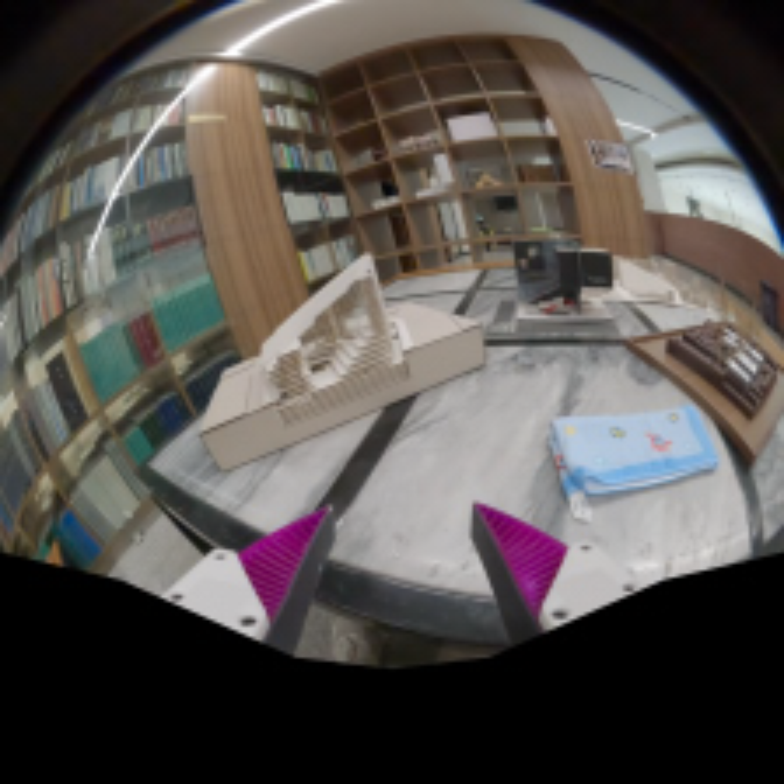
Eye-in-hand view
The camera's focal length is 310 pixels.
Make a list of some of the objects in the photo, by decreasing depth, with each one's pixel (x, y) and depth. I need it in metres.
- wooden bookshelf: [327, 243]; 2.335 m
- book: [201, 386]; 1.380 m
- book: [190, 309]; 1.311 m
- book: [141, 330]; 1.058 m
- white architectural model: [344, 355]; 0.536 m

